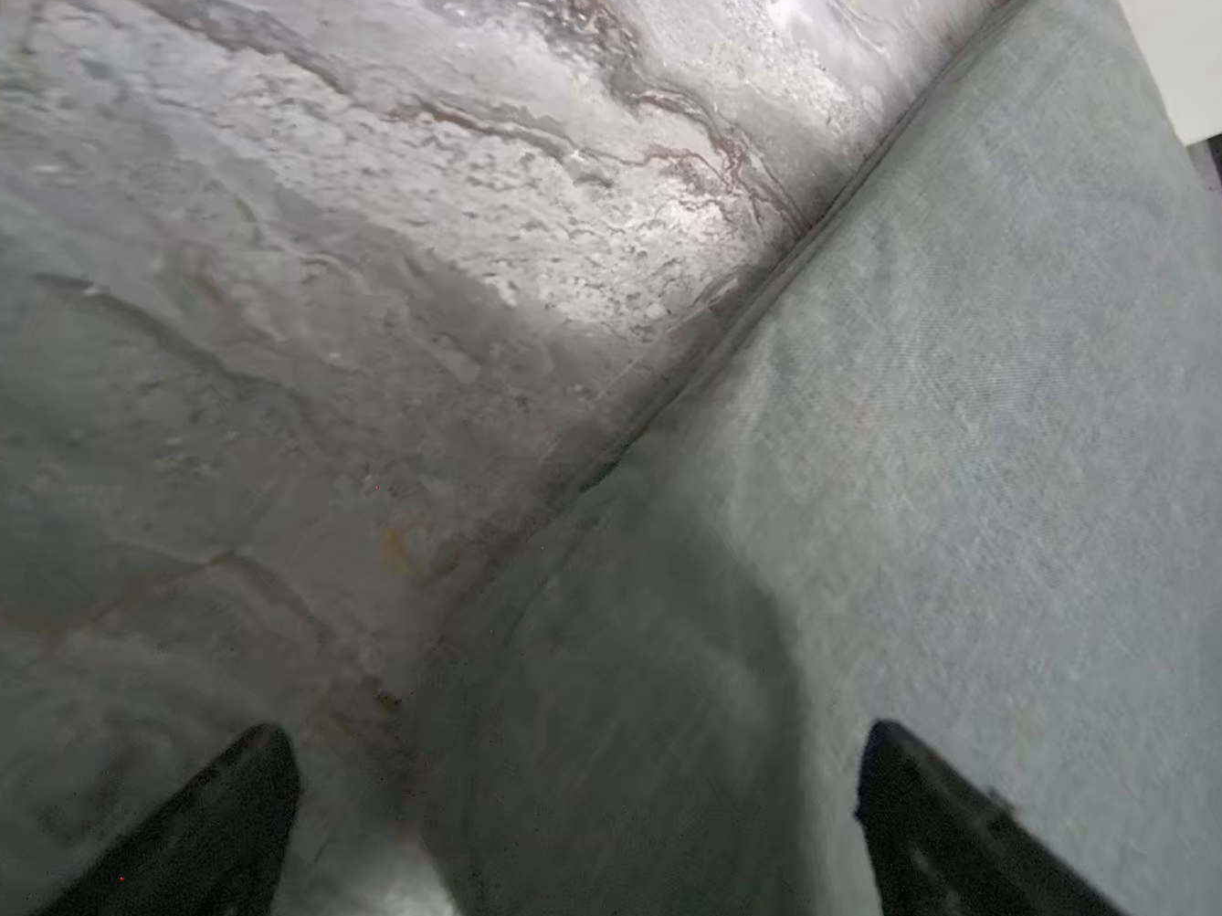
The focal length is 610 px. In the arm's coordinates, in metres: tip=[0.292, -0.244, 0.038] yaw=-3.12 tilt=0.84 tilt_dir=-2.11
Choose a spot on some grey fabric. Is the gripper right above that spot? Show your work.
Grey fabric: pixel (996, 502)
Spot straight below the gripper: (511, 736)
Gap right in the image ≈ 0.110 m
Gap up in the image ≈ 0.045 m
Image right, in the arm's axes = (cos(yaw), sin(yaw)) = (cos(-3.12), sin(-3.12)) = (-1.000, -0.022)
Image up, in the arm's axes = (-sin(yaw), cos(yaw)) = (0.022, -1.000)
Move = gap right × image right + gap up × image up = 0.110 × (-1.000, -0.022) + 0.045 × (0.022, -1.000) = (-0.109, -0.047) m
Goal = tip + move = (0.292, -0.244) + (-0.109, -0.047) = (0.183, -0.291) m
Distance to move = √((-0.109)² + (-0.047)²) = 0.119 m
Lined up (within 0.02 m)? 0.119 ≥ 0.02, so no
